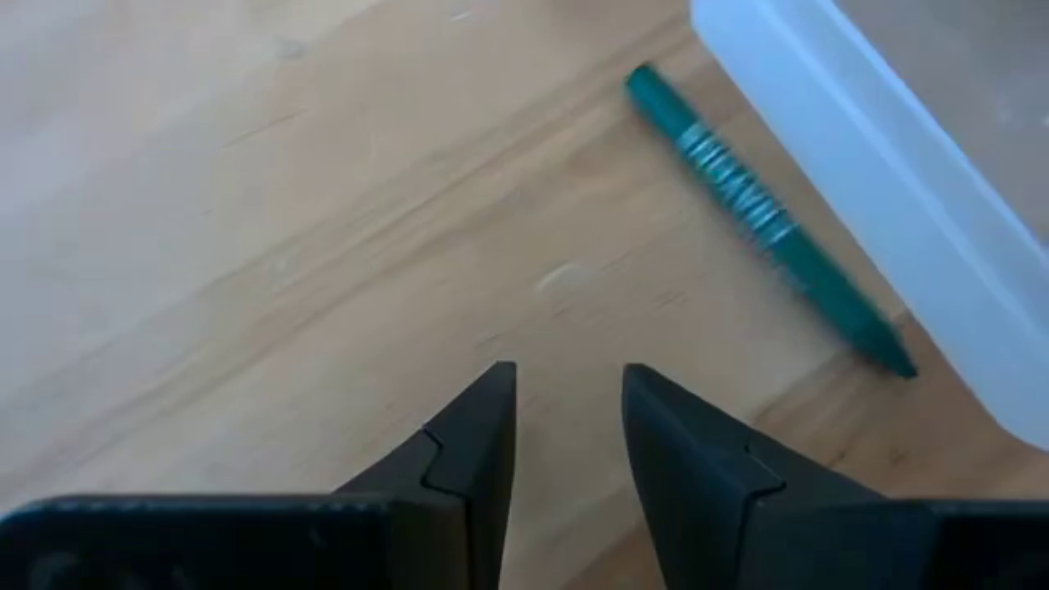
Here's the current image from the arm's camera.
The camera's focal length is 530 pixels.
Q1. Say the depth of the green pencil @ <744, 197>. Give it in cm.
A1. Around 11.7 centimetres.

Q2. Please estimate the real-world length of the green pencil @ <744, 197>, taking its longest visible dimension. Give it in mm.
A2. I make the green pencil @ <744, 197> about 90 millimetres.

